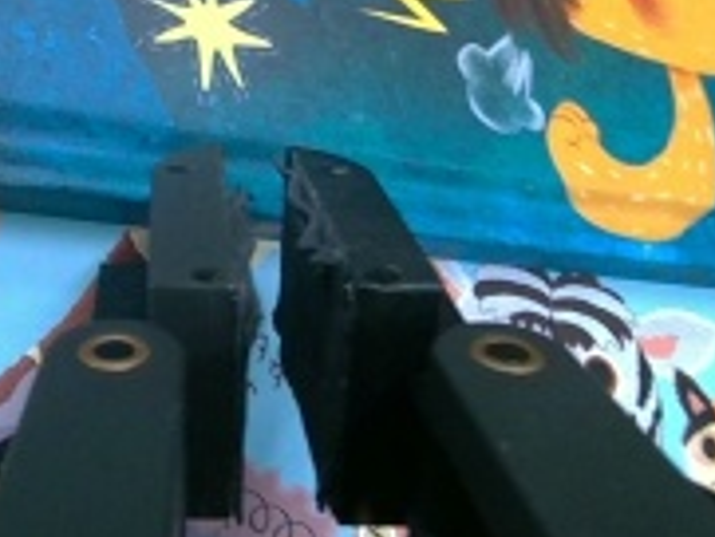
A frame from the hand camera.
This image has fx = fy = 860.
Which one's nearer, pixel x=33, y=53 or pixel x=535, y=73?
I'd say pixel x=33, y=53.
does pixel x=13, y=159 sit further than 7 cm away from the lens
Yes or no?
yes
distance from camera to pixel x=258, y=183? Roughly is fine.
Close to 10 cm.
